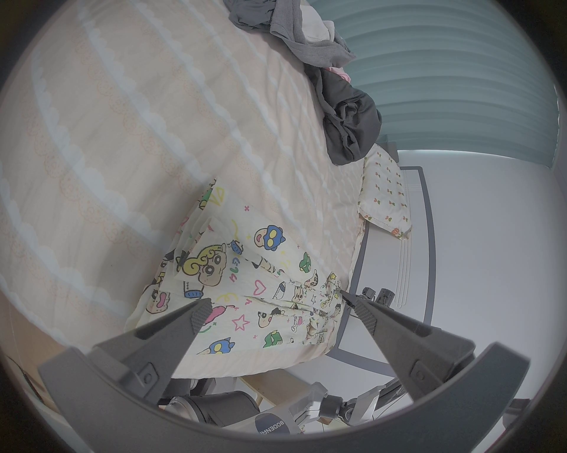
<question>depth of the spot at (x=408, y=131)
Answer in inches. Tell me briefly.</question>
<answer>I'd say 40.7 inches.</answer>
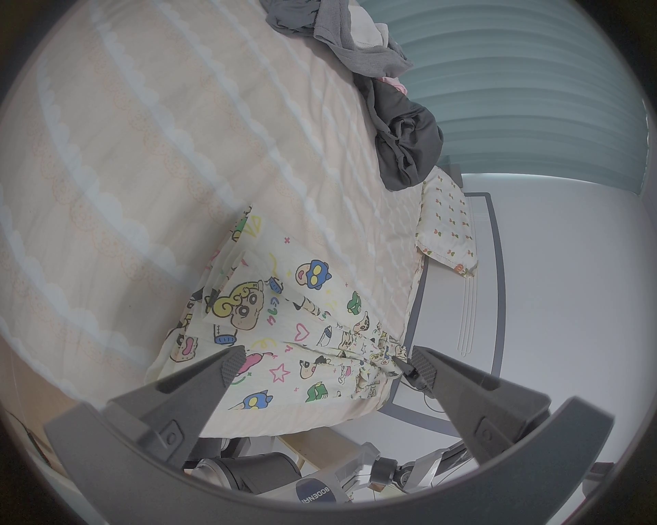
<question>depth of the spot at (x=292, y=361)
Answer in inches. Tell me briefly.</question>
<answer>I'd say 7.9 inches.</answer>
